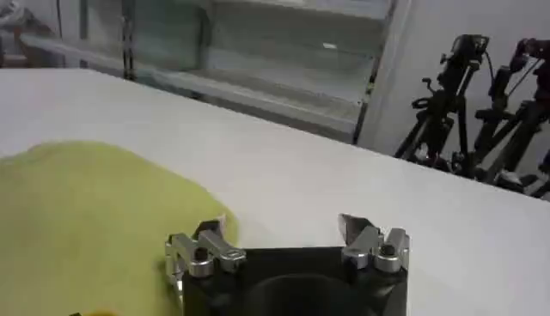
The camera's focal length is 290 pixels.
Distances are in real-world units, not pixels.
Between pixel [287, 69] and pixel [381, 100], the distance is 0.47 m.
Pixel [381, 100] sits 1.36 m from the camera.
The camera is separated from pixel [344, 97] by 1.30 m.
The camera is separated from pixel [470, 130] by 1.21 m.
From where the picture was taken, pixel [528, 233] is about 0.34 m away.
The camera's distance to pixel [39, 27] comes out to 1.83 m.
